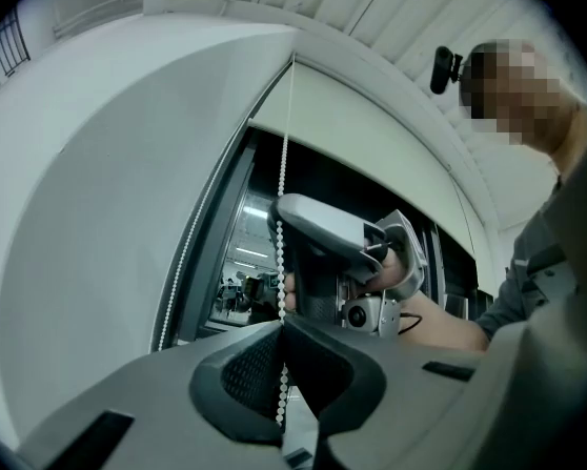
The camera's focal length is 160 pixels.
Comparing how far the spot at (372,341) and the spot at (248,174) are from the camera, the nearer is the spot at (372,341).
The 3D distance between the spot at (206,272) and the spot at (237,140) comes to 32.4 cm.
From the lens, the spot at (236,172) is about 35.8 cm away.
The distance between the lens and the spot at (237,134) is 34.9 cm.
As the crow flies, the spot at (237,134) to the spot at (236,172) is 10.5 cm.
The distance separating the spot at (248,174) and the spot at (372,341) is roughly 40.2 cm.
